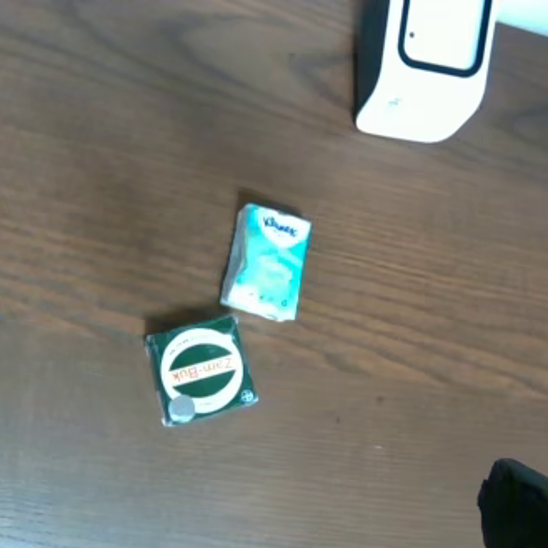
Depth estimate for the teal packet located at x=269, y=250, please.
The teal packet located at x=269, y=250 lies at roughly 38.1cm from the camera.
Does the teal packet located at x=269, y=250 measure wider than 2cm across? (Y/N)
Y
how long is the thing, the teal packet located at x=269, y=250
The object referred to as the teal packet located at x=269, y=250 is roughly 7.6cm long.
